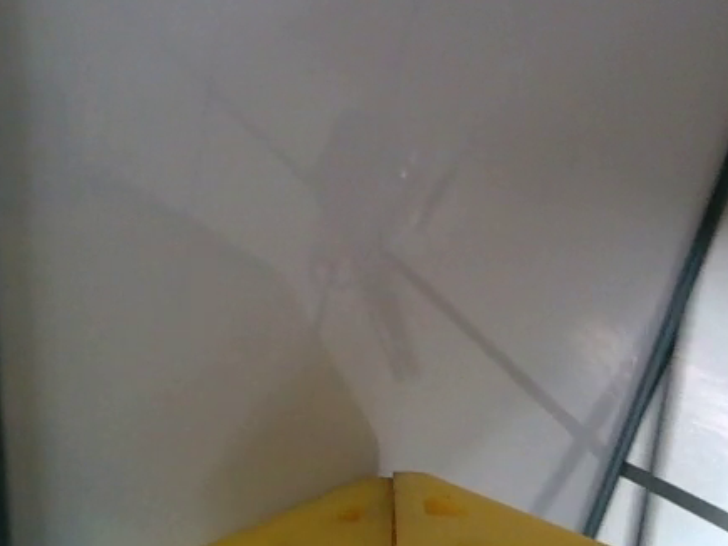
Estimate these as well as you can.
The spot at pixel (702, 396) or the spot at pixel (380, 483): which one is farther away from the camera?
The spot at pixel (702, 396).
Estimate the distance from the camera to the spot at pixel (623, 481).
Around 15.0cm.
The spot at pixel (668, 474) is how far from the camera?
Around 14.0cm.
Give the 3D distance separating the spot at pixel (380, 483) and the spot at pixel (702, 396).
Around 8.1cm.
